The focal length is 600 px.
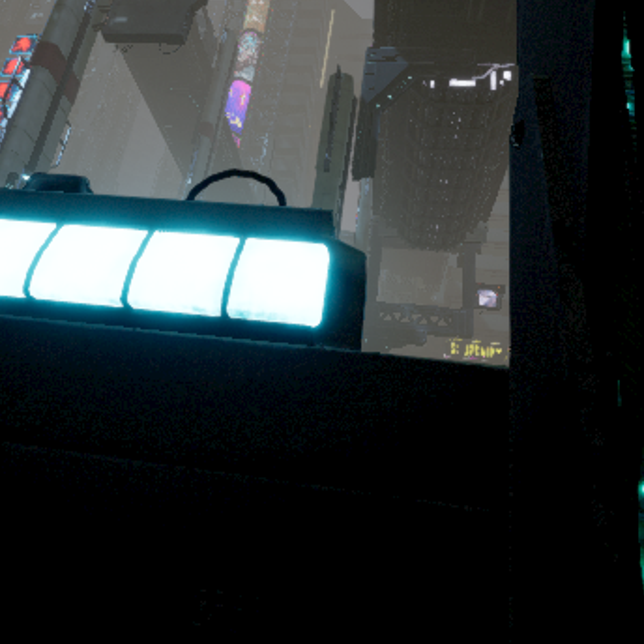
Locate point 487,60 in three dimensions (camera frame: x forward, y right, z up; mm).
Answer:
(19876, 5563, 8813)

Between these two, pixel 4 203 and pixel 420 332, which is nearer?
pixel 4 203

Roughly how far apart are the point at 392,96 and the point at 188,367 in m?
19.1

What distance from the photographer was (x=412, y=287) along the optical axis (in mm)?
58283

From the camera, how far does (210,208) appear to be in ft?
5.79

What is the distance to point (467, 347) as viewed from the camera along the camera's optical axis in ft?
177

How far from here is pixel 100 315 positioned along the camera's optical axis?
1.67m

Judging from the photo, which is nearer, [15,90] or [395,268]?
[15,90]

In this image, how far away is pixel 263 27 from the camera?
72.2 meters

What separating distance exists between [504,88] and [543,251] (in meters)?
21.6

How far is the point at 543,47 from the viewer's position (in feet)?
3.64

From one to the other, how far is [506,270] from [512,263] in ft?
191

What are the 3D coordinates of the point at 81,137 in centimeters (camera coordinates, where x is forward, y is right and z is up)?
(7173, -2987, 2294)

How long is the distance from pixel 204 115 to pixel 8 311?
38.9m

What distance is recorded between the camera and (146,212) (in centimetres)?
178

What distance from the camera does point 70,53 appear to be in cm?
2093

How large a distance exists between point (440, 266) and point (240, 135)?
85.7 feet

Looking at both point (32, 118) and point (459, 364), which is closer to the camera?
point (459, 364)

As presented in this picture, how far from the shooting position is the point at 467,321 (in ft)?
108

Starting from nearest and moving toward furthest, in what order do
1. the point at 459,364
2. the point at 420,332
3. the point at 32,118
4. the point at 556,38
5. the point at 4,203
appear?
the point at 556,38 < the point at 459,364 < the point at 4,203 < the point at 32,118 < the point at 420,332

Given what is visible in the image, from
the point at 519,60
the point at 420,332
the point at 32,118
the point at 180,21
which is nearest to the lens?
the point at 519,60

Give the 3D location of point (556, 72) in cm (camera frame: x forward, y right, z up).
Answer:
(100, 39, 42)

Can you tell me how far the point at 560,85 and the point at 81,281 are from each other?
50.5 inches
